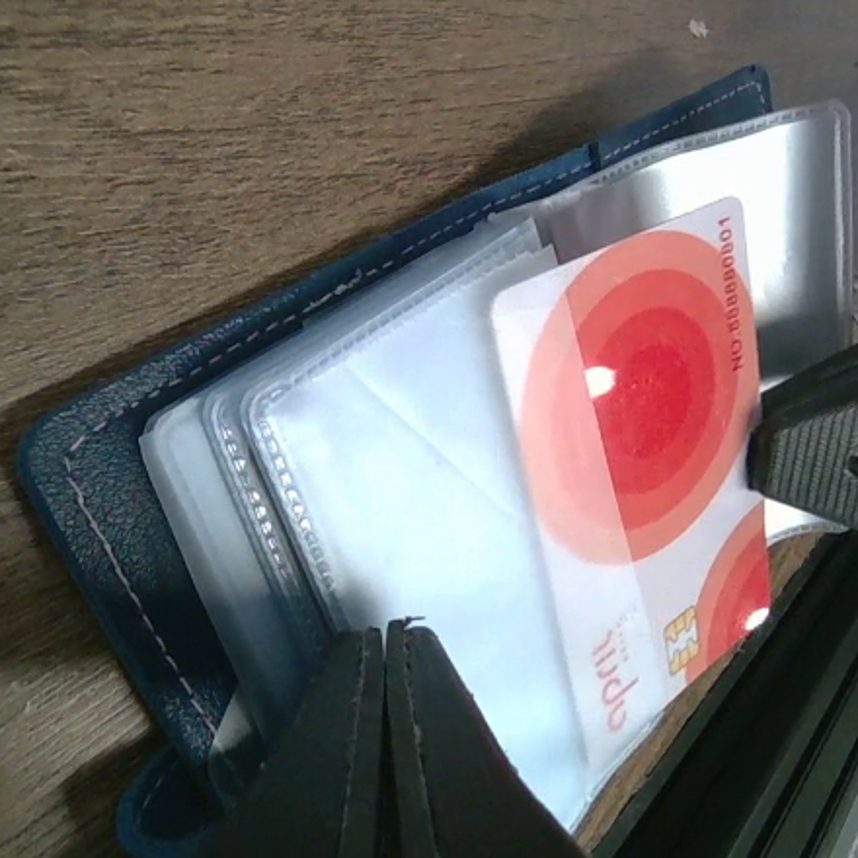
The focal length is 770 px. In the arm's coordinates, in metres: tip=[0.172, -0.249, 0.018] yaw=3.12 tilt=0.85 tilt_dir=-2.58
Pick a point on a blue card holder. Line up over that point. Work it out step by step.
Blue card holder: pixel (80, 463)
Where the gripper would land: (323, 651)
Gap right in the image: about -0.034 m
Gap up in the image: about 0.028 m
Image right, in the arm's axes = (cos(yaw), sin(yaw)) = (cos(3.12), sin(3.12)) = (-1.000, 0.022)
Image up, in the arm's axes = (-sin(yaw), cos(yaw)) = (-0.022, -1.000)
Move = gap right * image right + gap up * image up = -0.034 * (-1.000, 0.022) + 0.028 * (-0.022, -1.000) = (0.033, -0.029) m
Goal = tip + move = (0.172, -0.249) + (0.033, -0.029) = (0.205, -0.278) m
Length of the move = sqrt(0.033^2 + (-0.029)^2) = 0.044 m
Lined up before moving (within 0.02 m)? 0.044 >= 0.02, so no
